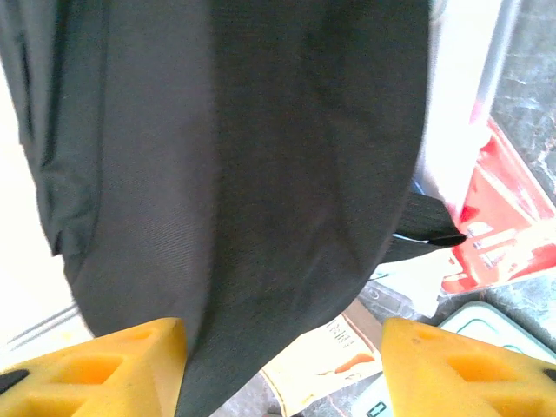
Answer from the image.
Input: i need the depth for the spot at (433,27)
Output: 16.5 centimeters.
Input: What distance is the spot at (406,302) from the camera at?
Output: 25.0 centimeters.
Input: Let me know the depth of the spot at (430,174).
Output: 20.3 centimeters.
Input: What's the camera's distance to the spot at (456,135)?
Output: 18.2 centimeters.
